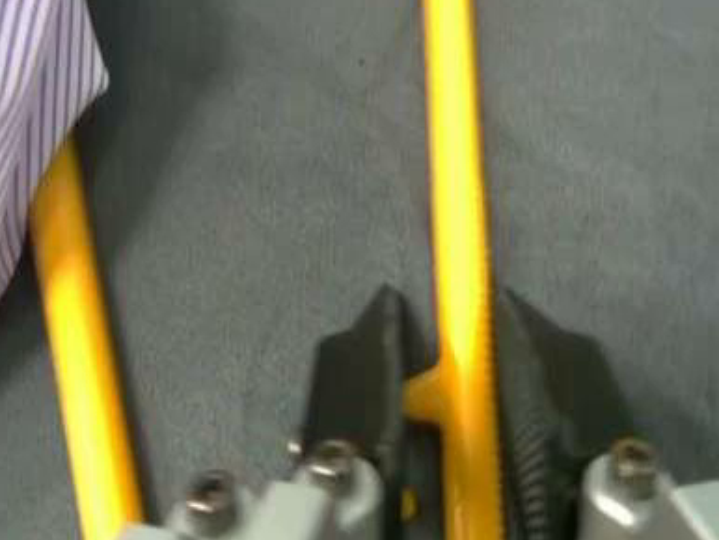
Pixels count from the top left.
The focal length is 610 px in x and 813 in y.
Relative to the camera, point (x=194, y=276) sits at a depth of 0.14 m.
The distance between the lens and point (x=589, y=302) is 0.14 m.
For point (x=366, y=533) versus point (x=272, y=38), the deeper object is point (x=272, y=38).
